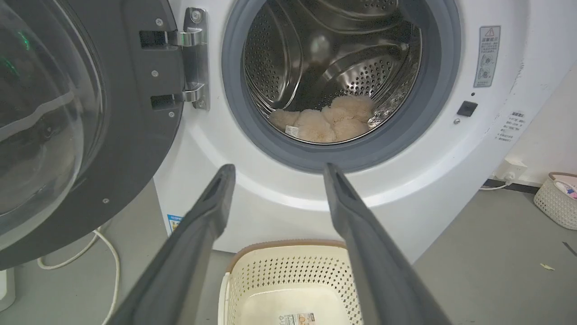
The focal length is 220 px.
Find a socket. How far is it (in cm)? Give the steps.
Position in the image: (511, 168)
Edge pixels: (502, 180), (519, 160)
Span in the image = √((519 - 502)² + (180 - 160)²) = 26 px
True span ≈ 11.3 cm
Distance from the camera = focal length · true span / span in the image = 220 · 11.3 / 26 = 95.6 cm
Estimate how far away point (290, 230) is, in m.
0.486
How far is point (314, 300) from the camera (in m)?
0.517
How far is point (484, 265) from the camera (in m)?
0.662
